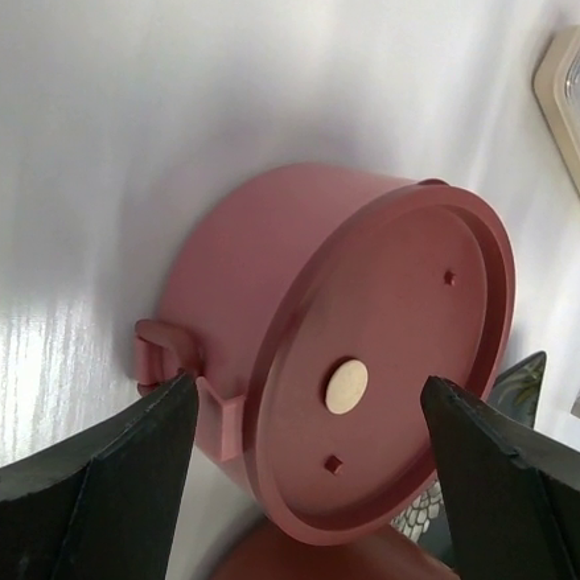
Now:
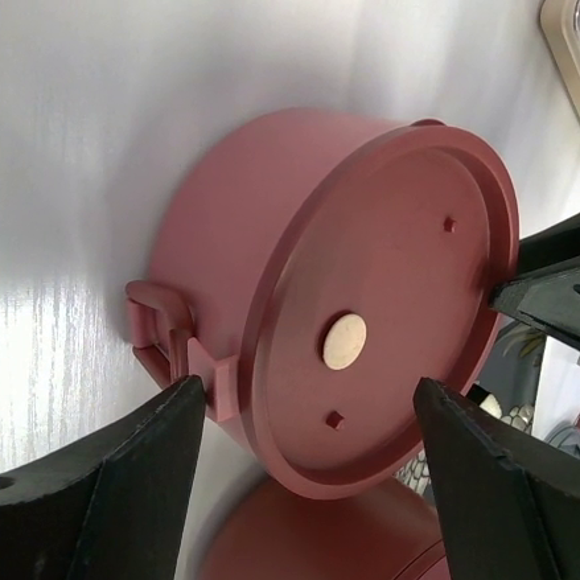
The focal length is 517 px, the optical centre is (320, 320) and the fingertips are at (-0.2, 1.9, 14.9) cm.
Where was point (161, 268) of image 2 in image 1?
[171, 309]
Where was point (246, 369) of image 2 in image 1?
[252, 408]
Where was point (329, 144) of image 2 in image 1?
[341, 197]
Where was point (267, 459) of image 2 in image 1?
[266, 500]
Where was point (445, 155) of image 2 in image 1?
[449, 213]
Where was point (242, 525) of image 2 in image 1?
[236, 568]
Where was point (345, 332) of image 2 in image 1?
[347, 377]
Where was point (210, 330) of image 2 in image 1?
[218, 371]
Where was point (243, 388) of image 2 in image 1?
[247, 427]
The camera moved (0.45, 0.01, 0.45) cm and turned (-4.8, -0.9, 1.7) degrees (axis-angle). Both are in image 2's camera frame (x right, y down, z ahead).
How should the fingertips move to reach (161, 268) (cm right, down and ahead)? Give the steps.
Same point in image 1: (171, 309)
Lens distortion: small
Corrected for the turn = (171, 309) rotated by (4.8, 0.9, -1.7) degrees = (178, 270)
Parallax in x = 178 − 161 = 17 px
Pixels from centre = 178 − 320 = -142 px
Depth = (focal length × move right − pixels from centre × move ahead) ÷ parallax = (517 × 0.45 − (-142) × 0.45) ÷ 17 = (232.65 − (-63.9)) ÷ 17 = 296.55 ÷ 17 = 17.4 cm
Right of the camera = (x − centre x) × depth ÷ focal length = (161 − 320) × 17.4 ÷ 517 = -5.4 cm
Down from the camera = (y − centre y) × depth ÷ focal length = (268 − 320) × 17.4 ÷ 517 = -1.8 cm
From the fingertips = (right, down, depth) − fingertips = (-5.4, -1.8, 17.4) − (-0.2, 1.9, 14.9) = (-5.2, -3.7, 2.5) cm
Would the fingertips close on that exact spot? no
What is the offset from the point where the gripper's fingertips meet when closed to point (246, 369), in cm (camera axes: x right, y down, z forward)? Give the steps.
Same point in image 1: (252, 408)
Lens distortion: small
Corrected for the turn = (252, 408) rotated by (4.8, 0.9, -1.7) degrees = (263, 366)
Parallax in x = 263 − 246 = 17 px
Pixels from centre = 263 − 320 = -57 px
Depth = (focal length × move right − pixels from centre × move ahead) ÷ parallax = (517 × 0.45 − (-57) × 0.45) ÷ 17 = (232.65 − (-25.65)) ÷ 17 = 258.3 ÷ 17 = 15.2 cm
Right of the camera = (x − centre x) × depth ÷ focal length = (246 − 320) × 15.2 ÷ 517 = -2.2 cm
Down from the camera = (y − centre y) × depth ÷ focal length = (369 − 320) × 15.2 ÷ 517 = 1.4 cm
From the fingertips = (right, down, depth) − fingertips = (-2.2, 1.4, 15.2) − (-0.2, 1.9, 14.9) = (-2.0, -0.5, 0.3) cm
Would the fingertips close on that exact spot? maybe
